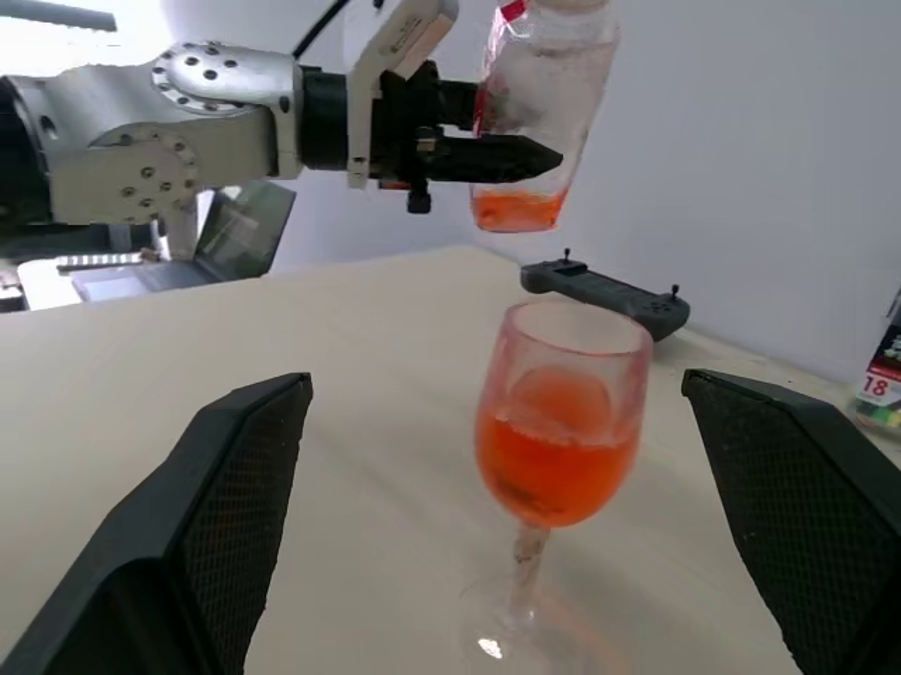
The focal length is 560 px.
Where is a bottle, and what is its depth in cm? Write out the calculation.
Pixel: (542, 106)
Edges: (478, 103), (591, 123)
Size in pixels = sqrt((591 - 478)^2 + (123 - 103)^2) = 115 px
Actual size: about 6.2 cm
Depth = focal length * actual size / size in pixels = 560 * 6.2 / 115 = 30.2 cm
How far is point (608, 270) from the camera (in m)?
0.771
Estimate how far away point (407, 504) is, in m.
0.361
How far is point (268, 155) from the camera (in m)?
0.284
